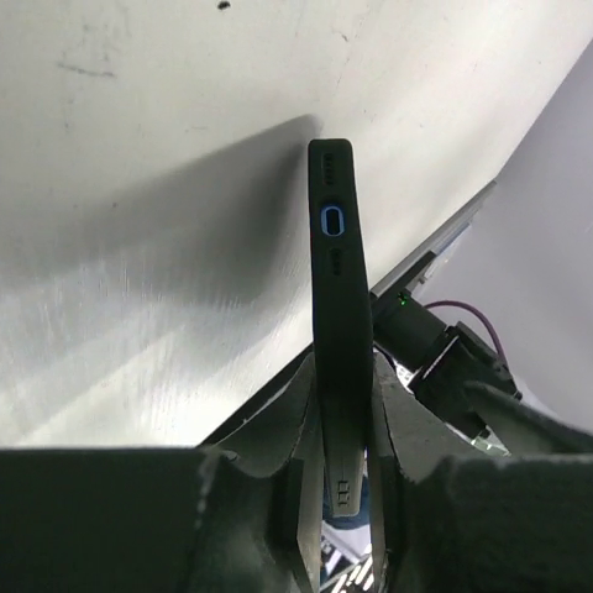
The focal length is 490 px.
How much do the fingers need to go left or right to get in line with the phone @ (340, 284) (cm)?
0.1 cm left
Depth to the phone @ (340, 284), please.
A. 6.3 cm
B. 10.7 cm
B.
